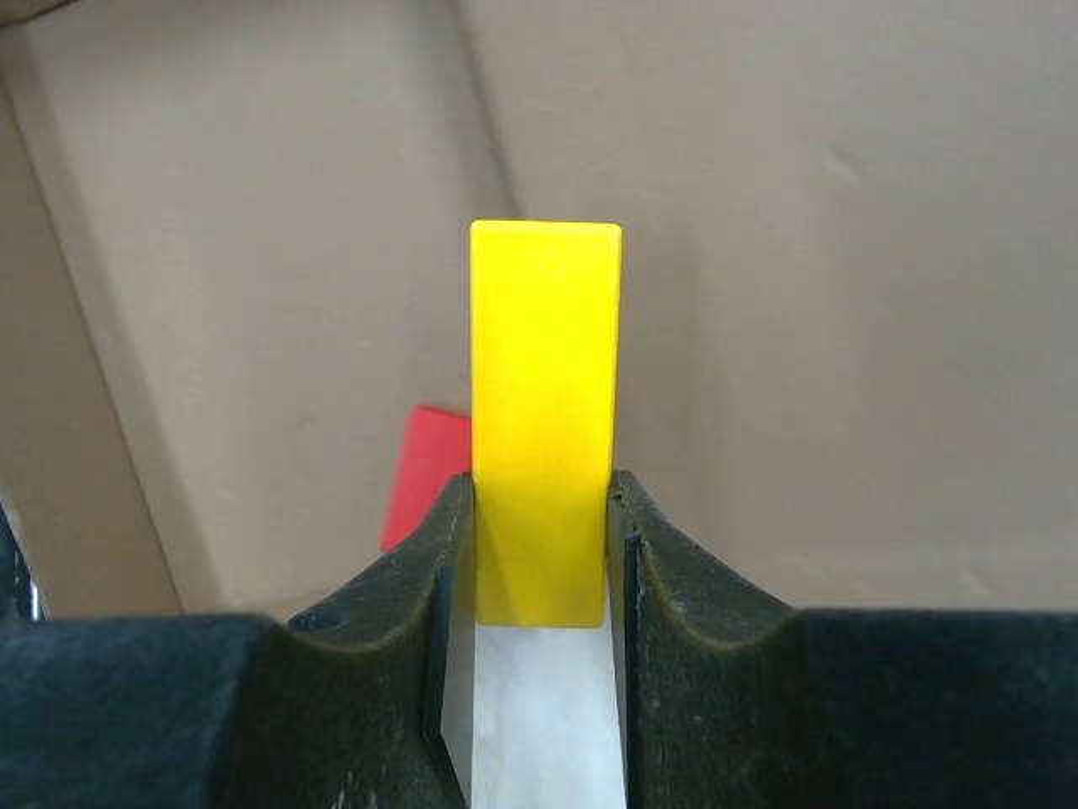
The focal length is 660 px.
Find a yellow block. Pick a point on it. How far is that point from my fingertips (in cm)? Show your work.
Where the fingertips would meet: at (545, 483), depth ≈ 15.0 cm
Yellow block: at (544, 277), depth ≈ 12.7 cm
Ahead = object depth - fingertip depth = 12.7 - 15.0 = -2.3 cm
Right of the fingertips ≈ 0.0 cm
Down from the fingertips ≈ -4.2 cm
Total distance = √(ahead² + right² + down²) = √((-2.3)² + 0.0² + (-4.2)²) = 4.8 cm
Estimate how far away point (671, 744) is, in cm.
6.5
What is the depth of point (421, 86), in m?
0.249
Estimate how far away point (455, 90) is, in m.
0.249
